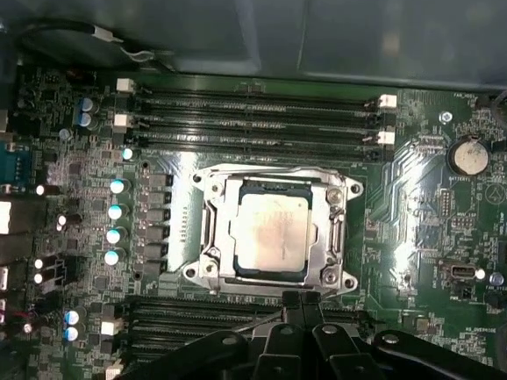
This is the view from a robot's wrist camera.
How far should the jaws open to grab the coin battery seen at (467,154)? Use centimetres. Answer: 2.4
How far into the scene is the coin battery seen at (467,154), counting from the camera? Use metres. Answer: 0.202
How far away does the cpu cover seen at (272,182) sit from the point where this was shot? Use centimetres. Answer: 20.6
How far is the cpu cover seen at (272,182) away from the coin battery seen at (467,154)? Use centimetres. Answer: 11.6
